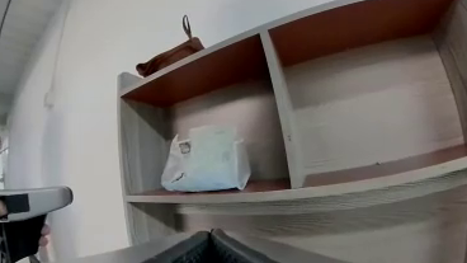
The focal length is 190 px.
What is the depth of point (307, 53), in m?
0.296
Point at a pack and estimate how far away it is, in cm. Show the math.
Position in the image: (203, 160)
Edges: (206, 126), (206, 191)
Size in pixels = 191 - 126 = 65 px
Actual size ≈ 9.7 cm
Depth = focal length * actual size / size in pixels = 190 * 9.7 / 65 = 28.4 cm
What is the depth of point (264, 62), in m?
0.316
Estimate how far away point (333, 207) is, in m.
0.283
